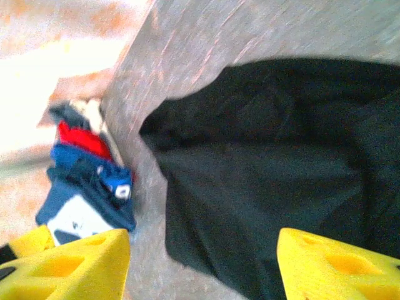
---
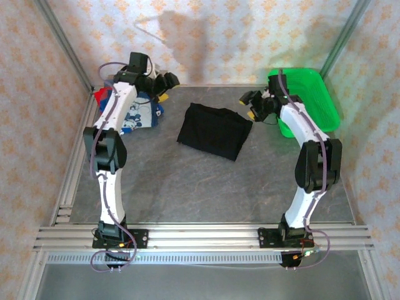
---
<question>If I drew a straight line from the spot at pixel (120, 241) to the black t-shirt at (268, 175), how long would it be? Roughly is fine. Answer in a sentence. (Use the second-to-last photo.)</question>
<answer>I'd say 15 cm.</answer>
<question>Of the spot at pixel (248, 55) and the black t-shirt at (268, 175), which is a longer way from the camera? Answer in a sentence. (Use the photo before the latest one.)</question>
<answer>The spot at pixel (248, 55) is the more distant one.</answer>
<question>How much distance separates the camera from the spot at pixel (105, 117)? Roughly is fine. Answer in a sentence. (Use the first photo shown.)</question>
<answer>I'd say 53 cm.</answer>
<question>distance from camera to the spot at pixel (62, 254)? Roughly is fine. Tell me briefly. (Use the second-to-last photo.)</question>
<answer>Somewhere near 7 cm.</answer>
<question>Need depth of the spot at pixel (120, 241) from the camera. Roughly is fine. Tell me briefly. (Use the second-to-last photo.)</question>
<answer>8 cm or so.</answer>
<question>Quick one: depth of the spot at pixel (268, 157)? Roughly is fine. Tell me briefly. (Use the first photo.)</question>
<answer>20 cm, roughly.</answer>
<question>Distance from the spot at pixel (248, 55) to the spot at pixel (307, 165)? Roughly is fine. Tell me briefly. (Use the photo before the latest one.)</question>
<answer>Estimated: 13 cm.</answer>
